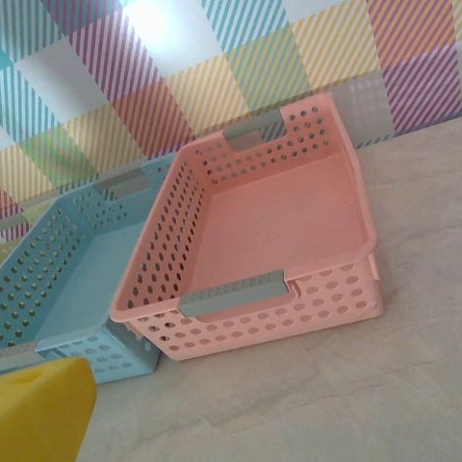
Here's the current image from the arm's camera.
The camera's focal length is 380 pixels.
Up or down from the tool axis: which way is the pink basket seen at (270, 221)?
down

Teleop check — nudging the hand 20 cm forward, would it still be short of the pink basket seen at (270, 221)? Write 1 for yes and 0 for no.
1

